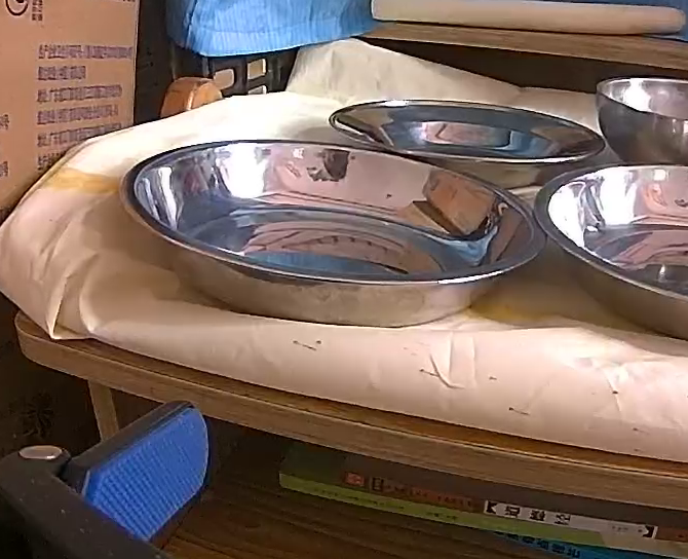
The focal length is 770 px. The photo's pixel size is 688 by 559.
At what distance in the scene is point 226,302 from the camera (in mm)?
252

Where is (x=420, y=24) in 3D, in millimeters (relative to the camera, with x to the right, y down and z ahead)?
(53, -185, 534)

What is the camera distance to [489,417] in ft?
0.709

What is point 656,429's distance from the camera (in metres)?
0.202

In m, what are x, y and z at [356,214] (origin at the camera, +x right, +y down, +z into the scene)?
(0.005, -0.028, 0.326)

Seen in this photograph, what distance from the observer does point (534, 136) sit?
1.509 ft

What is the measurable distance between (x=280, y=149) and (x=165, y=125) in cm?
7.9

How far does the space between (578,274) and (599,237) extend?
0.155ft

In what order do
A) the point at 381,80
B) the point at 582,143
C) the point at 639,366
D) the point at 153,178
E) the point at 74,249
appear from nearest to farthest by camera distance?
the point at 639,366 → the point at 74,249 → the point at 153,178 → the point at 582,143 → the point at 381,80

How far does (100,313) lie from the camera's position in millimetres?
256

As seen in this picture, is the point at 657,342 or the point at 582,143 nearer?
the point at 657,342

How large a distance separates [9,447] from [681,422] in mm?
282

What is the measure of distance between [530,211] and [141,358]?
16.0 cm

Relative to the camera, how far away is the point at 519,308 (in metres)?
0.270

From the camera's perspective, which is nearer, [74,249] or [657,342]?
[657,342]

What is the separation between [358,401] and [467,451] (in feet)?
0.118

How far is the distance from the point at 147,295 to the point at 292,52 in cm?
35.8

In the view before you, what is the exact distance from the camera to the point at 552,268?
301 millimetres

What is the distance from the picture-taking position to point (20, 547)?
0.090 metres

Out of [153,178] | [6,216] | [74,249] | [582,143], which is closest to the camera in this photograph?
[74,249]

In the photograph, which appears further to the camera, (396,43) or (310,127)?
(396,43)

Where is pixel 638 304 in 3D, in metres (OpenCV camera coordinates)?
(0.100, 0.010, 0.250)

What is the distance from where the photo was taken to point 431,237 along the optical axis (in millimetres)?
315
